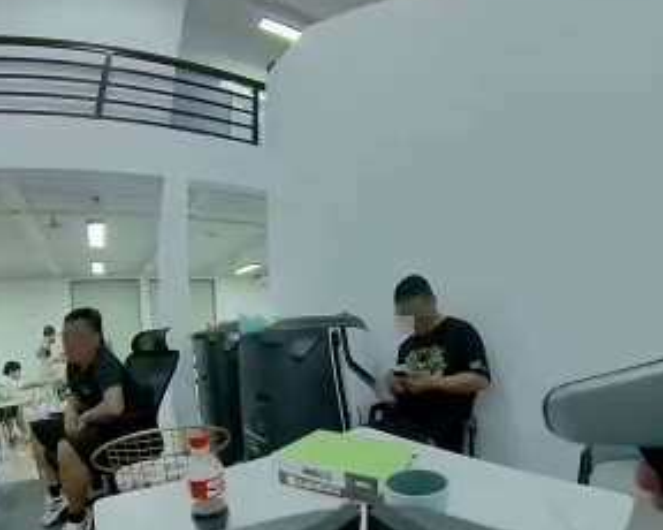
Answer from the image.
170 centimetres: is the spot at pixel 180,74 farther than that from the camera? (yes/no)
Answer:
Yes.
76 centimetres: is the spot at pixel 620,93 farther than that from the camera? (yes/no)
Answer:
Yes.
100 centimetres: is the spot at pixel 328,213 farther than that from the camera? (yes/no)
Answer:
Yes.
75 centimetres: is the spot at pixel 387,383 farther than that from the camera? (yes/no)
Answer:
Yes.
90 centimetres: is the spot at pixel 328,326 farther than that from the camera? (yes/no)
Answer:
Yes.
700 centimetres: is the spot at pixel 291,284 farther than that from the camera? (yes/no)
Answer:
No.
